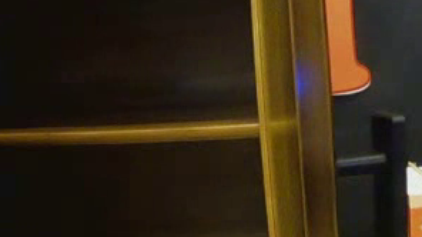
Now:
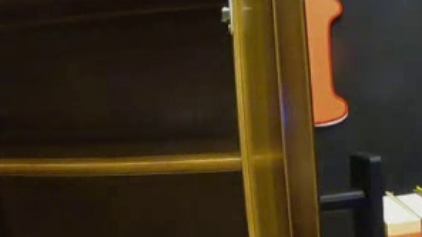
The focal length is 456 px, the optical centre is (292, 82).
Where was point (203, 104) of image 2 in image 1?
[221, 72]
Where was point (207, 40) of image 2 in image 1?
[225, 7]
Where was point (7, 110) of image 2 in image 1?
[25, 82]
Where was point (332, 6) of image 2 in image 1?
out of view
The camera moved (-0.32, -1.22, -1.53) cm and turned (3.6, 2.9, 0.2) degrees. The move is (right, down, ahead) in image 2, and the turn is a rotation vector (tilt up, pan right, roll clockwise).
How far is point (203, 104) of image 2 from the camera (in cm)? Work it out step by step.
Match in image 1: (221, 72)
Lens distortion: too large to triangulate
Depth ~ 75.9 cm
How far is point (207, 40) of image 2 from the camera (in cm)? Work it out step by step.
Match in image 1: (225, 7)
Lens distortion: too large to triangulate
Depth ~ 76.6 cm
